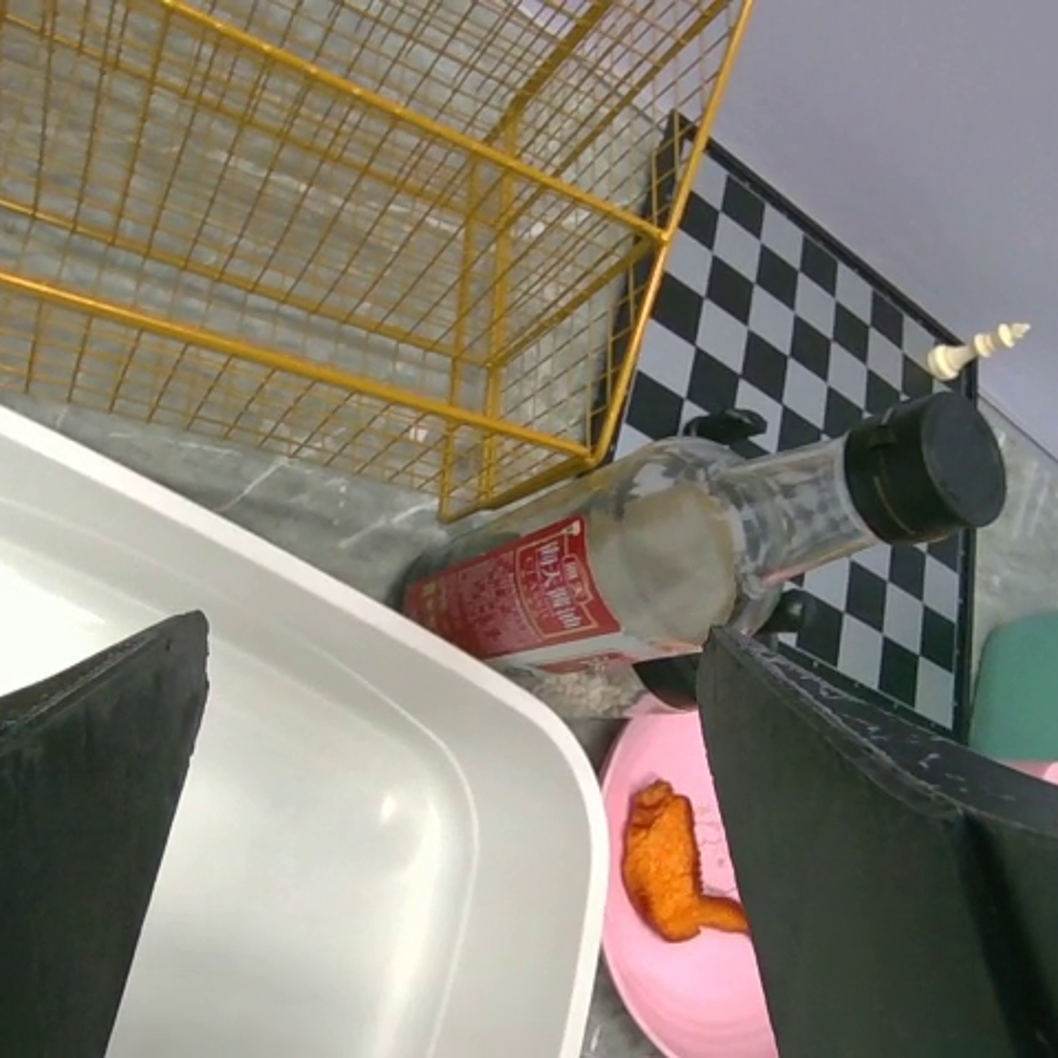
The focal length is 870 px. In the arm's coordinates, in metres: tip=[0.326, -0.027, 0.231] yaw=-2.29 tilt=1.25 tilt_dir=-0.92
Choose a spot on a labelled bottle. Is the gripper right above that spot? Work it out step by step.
Labelled bottle: pixel (675, 541)
Spot straight below the gripper: (174, 729)
Gap right in the picture ≈ 0.086 m
Gap up in the picture ≈ 0.042 m
Picture right, in the arm's axes = (cos(yaw), sin(yaw)) = (cos(-2.29), sin(-2.29)) = (-0.659, -0.752)
Picture up, in the arm's axes = (-sin(yaw), cos(yaw)) = (0.752, -0.659)
Move = gap right · picture right + gap up · picture up = 0.086 · (-0.659, -0.752) + 0.042 · (0.752, -0.659) = (-0.025, -0.092) m
New position = tip + move = (0.326, -0.027) + (-0.025, -0.092) = (0.301, -0.119) m
Length of the move = √((-0.025)² + (-0.092)²) = 0.095 m
Lined up (within 0.02 m)? 0.095 ≥ 0.02, so no
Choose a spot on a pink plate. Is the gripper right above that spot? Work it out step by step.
Pink plate: pixel (695, 997)
Spot straight below the gripper: (174, 729)
Gap right in the picture ≈ 0.253 m
Gap up in the picture ≈ -0.110 m
Picture right, in the arm's axes = (cos(yaw), sin(yaw)) = (cos(-2.29), sin(-2.29)) = (-0.659, -0.752)
Picture up, in the arm's axes = (-sin(yaw), cos(yaw)) = (0.752, -0.659)
Move = gap right · picture right + gap up · picture up = 0.253 · (-0.659, -0.752) + (-0.110) · (0.752, -0.659) = (-0.249, -0.118) m
New position = tip + move = (0.326, -0.027) + (-0.249, -0.118) = (0.077, -0.145) m
Length of the move = √((-0.249)² + (-0.118)²) = 0.276 m
Lined up (within 0.02 m)? 0.276 ≥ 0.02, so no
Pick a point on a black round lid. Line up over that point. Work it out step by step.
Black round lid: pixel (924, 472)
Spot straight below the gripper: (174, 729)
Gap right in the picture ≈ 0.096 m
Gap up in the picture ≈ 0.041 m
Picture right, in the arm's axes = (cos(yaw), sin(yaw)) = (cos(-2.29), sin(-2.29)) = (-0.659, -0.752)
Picture up, in the arm's axes = (-sin(yaw), cos(yaw)) = (0.752, -0.659)
Move = gap right · picture right + gap up · picture up = 0.096 · (-0.659, -0.752) + 0.041 · (0.752, -0.659) = (-0.032, -0.099) m
New position = tip + move = (0.326, -0.027) + (-0.032, -0.099) = (0.294, -0.126) m
Length of the move = √((-0.032)² + (-0.099)²) = 0.104 m
Already lined up (within 0.02 m)? 0.104 ≥ 0.02, so no
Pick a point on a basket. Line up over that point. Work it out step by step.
Basket: pixel (351, 236)
Spot straight below the gripper: (174, 729)
Gap right in the picture ≈ 0.051 m
Gap up in the picture ≈ 0.236 m
Picture right, in the arm's axes = (cos(yaw), sin(yaw)) = (cos(-2.29), sin(-2.29)) = (-0.659, -0.752)
Picture up, in the arm's axes = (-sin(yaw), cos(yaw)) = (0.752, -0.659)
Move = gap right · picture right + gap up · picture up = 0.051 · (-0.659, -0.752) + 0.236 · (0.752, -0.659) = (0.144, -0.194) m
New position = tip + move = (0.326, -0.027) + (0.144, -0.194) = (0.470, -0.221) m
Length of the move = √(0.144² + (-0.194)²) = 0.242 m
Already lined up (within 0.02 m)? 0.242 ≥ 0.02, so no
